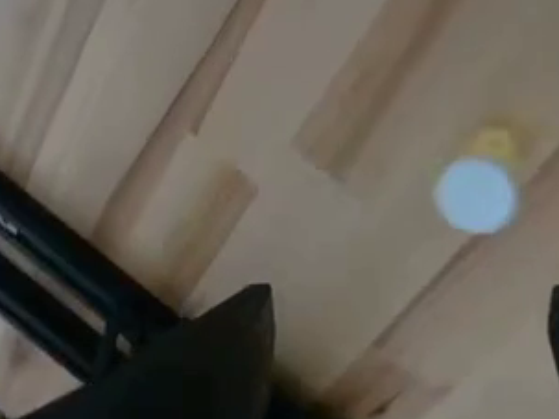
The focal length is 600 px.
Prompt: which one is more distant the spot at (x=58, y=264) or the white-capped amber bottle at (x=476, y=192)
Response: The spot at (x=58, y=264).

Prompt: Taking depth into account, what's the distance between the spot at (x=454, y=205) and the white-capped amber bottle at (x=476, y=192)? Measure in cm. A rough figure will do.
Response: 1cm.

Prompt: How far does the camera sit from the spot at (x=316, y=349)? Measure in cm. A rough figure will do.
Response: 33cm.

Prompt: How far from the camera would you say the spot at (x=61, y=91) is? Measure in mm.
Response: 331mm.

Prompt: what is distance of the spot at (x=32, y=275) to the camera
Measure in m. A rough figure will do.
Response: 0.38m.

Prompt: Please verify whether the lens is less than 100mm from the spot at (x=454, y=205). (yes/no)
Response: No.

